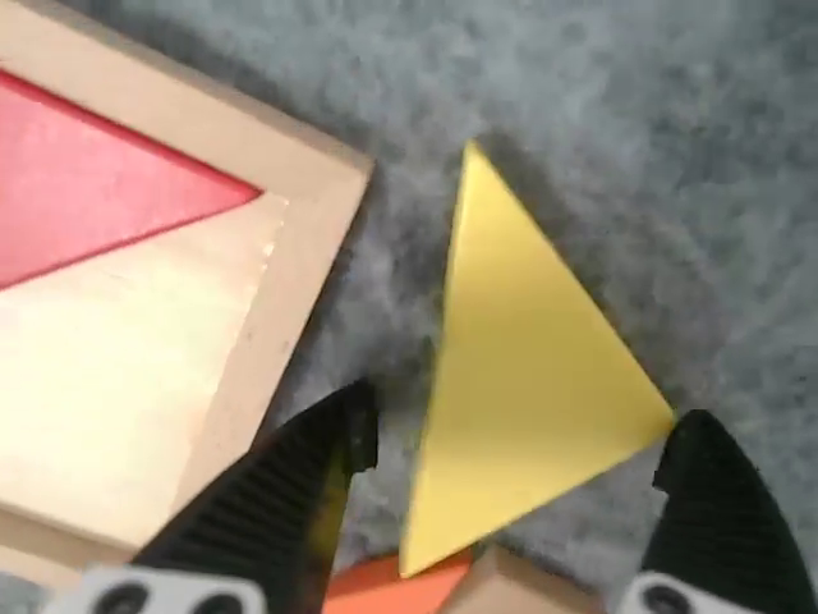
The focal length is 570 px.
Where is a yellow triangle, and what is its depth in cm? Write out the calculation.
Pixel: (518, 365)
Edges: (436, 359), (663, 396)
Size in pixels = sqrt((663 - 436)^2 + (396 - 359)^2) = 230 px
Physical size: about 4.2 cm
Distance from the camera = focal length * physical size / size in pixels = 570 * 4.2 / 230 = 10.4 cm
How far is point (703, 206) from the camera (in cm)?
9.7
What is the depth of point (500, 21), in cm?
8.5
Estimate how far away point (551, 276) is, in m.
0.093
